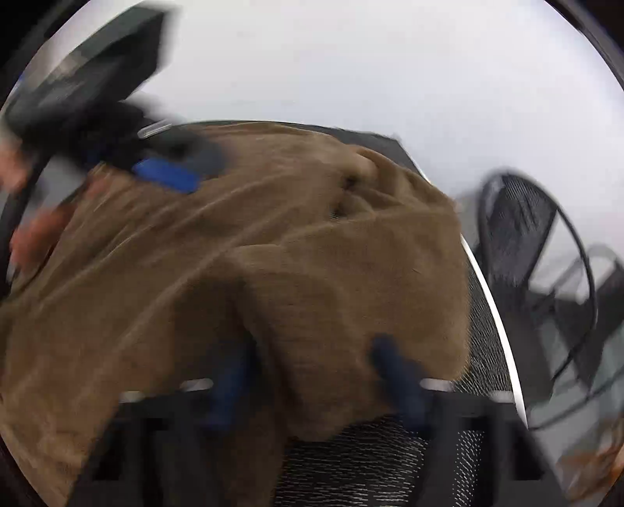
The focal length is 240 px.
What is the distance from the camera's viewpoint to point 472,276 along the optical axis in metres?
0.20

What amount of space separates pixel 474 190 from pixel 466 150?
139mm

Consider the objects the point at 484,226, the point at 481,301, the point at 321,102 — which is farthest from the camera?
the point at 321,102

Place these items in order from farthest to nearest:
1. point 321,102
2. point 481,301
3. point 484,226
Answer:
point 321,102, point 484,226, point 481,301

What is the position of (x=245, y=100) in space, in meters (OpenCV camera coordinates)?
(-0.187, -0.461, 0.502)

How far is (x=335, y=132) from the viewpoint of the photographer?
470mm

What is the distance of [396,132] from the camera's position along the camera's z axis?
1.690 feet

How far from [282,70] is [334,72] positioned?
0.431 feet

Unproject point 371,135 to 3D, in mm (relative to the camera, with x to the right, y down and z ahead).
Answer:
(132, -319, 484)

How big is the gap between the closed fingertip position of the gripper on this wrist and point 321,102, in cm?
59.4

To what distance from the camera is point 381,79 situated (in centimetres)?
42.5

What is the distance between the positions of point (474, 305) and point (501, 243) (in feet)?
2.20

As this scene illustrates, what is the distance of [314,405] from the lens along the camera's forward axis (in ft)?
0.31

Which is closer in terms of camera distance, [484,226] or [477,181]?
[484,226]

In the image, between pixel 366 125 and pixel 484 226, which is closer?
pixel 484 226

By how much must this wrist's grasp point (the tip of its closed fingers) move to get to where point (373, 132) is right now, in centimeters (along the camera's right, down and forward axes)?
(14.9, -39.4, 39.8)

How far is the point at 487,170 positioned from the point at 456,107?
0.730ft

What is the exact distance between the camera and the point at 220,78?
17.85 inches

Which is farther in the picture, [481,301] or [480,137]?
[480,137]

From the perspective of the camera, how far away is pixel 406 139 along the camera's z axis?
1.723 feet

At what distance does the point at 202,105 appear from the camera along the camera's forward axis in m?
0.51

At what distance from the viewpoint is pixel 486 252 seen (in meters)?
0.34

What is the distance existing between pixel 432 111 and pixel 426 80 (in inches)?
3.52

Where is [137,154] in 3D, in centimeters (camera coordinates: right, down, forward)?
(-12.3, -8.1, 11.5)

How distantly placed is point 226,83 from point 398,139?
19.36 inches

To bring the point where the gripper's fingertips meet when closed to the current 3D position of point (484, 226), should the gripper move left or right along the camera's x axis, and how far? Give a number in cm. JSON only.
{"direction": "right", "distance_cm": 31.4}
